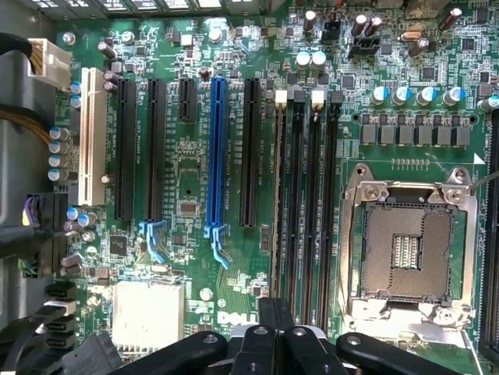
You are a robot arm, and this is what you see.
The width of the open processor socket is 7.8 cm.
The open processor socket lies at roughly 18.3 cm from the camera.
The photo places the green motherboard at a depth of 19.9 cm.
